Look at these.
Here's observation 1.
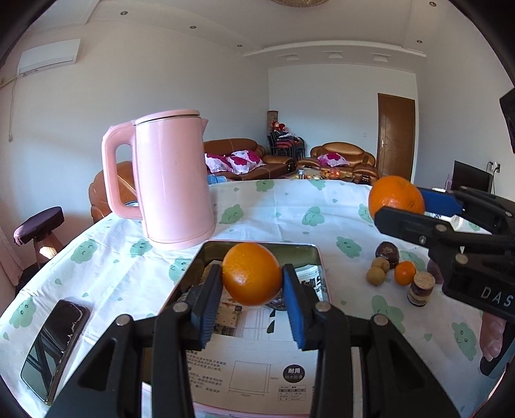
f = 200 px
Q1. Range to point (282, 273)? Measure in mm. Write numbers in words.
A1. one hundred twelve millimetres

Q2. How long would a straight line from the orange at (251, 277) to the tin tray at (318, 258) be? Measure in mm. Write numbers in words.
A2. one hundred forty-four millimetres

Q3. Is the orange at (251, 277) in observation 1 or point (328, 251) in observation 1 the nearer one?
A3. the orange at (251, 277) in observation 1

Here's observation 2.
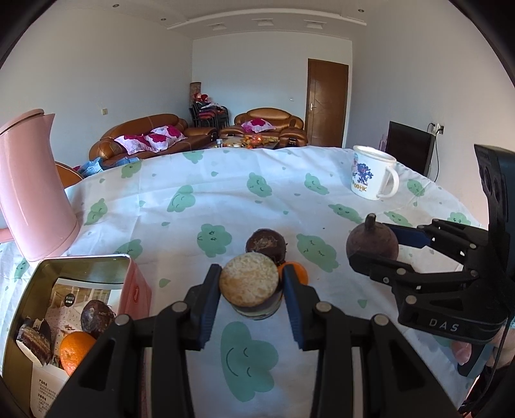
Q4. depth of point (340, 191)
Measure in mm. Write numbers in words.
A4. three hundred seventy-eight millimetres

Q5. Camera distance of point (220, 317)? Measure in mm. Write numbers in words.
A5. one hundred fifty-four millimetres

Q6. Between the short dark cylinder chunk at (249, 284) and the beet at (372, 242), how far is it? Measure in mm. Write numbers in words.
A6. one hundred three millimetres

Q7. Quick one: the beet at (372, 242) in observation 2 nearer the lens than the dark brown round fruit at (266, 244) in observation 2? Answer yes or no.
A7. yes

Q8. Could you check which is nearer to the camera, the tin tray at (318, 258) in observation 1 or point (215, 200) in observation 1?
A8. the tin tray at (318, 258) in observation 1

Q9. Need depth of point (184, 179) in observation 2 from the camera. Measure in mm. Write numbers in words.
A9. three hundred forty-four millimetres

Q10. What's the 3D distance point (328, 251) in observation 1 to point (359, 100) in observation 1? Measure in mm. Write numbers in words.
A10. four thousand three hundred seventy-seven millimetres

